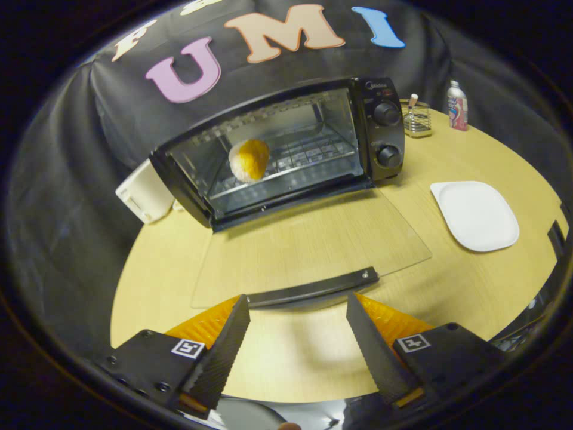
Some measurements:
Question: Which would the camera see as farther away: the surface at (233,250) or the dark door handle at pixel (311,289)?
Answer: The surface at (233,250).

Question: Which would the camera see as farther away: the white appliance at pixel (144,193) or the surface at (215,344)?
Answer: The white appliance at pixel (144,193).

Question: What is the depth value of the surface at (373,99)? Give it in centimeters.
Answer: 17.9 centimeters.

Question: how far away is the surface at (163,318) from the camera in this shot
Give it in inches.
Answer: 9.9 inches.

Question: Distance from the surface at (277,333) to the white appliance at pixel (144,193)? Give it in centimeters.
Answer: 50.0 centimeters.

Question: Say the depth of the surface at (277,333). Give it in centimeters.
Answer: 18.7 centimeters.

